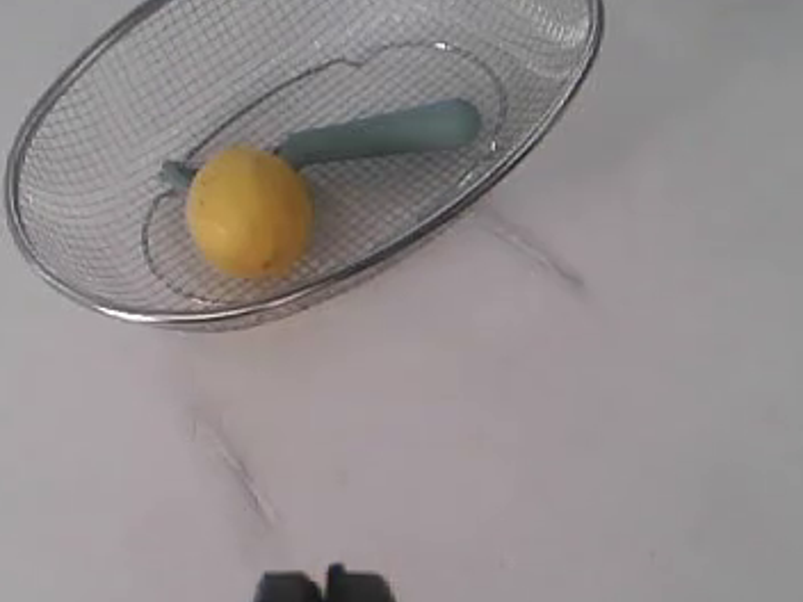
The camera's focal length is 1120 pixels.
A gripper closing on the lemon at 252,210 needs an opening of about 56 mm.
